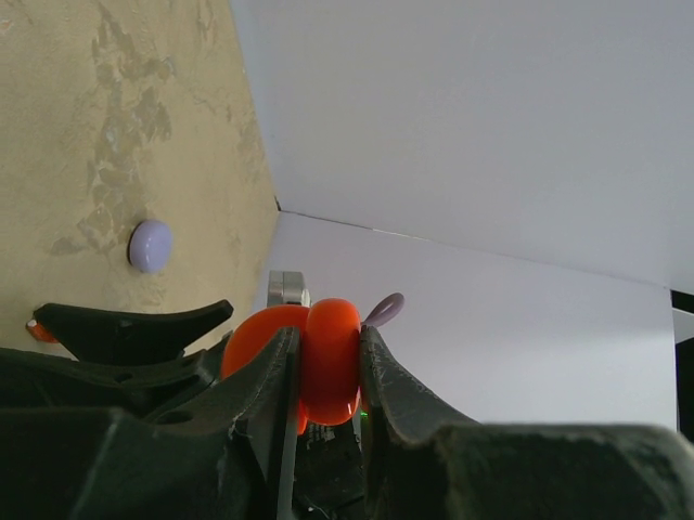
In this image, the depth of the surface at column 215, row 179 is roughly 0.533 m.
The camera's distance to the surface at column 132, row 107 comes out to 0.334 m.
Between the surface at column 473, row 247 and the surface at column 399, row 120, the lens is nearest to the surface at column 399, row 120.
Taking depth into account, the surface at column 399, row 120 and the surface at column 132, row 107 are 0.398 m apart.
